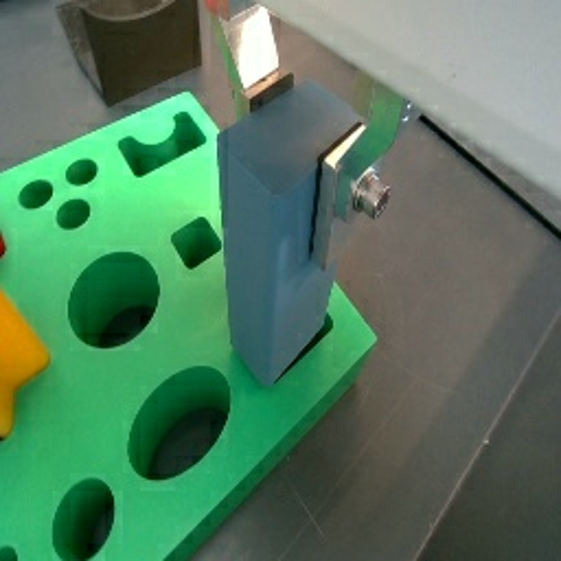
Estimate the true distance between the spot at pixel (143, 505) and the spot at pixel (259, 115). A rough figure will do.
approximately 141 millimetres
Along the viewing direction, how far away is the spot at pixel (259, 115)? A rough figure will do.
approximately 128 millimetres
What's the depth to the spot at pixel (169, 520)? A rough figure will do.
approximately 158 millimetres
